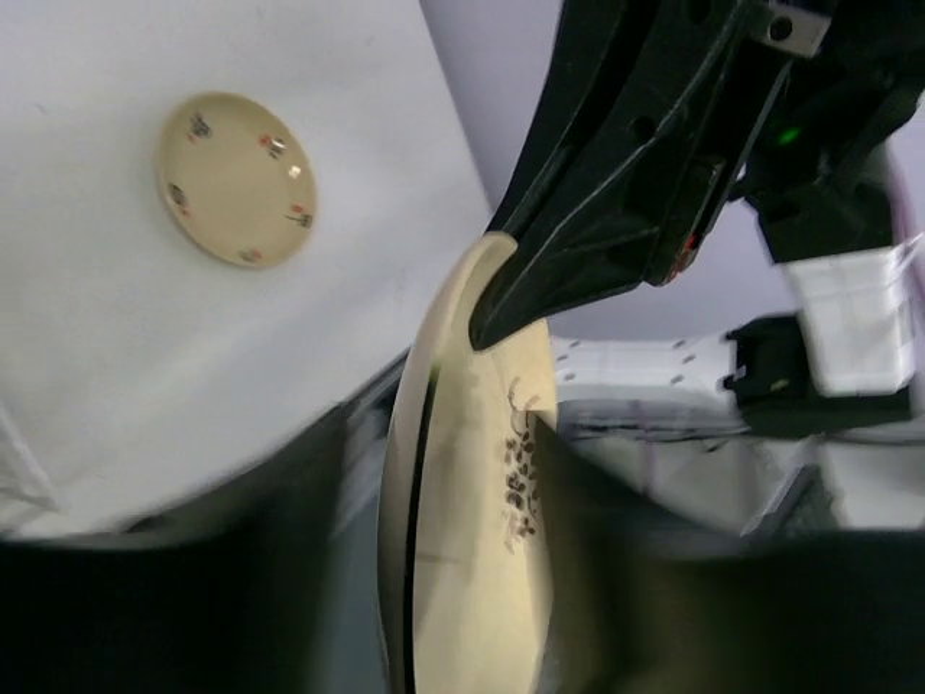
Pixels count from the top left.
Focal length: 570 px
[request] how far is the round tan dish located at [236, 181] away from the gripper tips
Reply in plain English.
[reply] The separation between the fingertips and the round tan dish located at [236, 181] measures 438 millimetres.
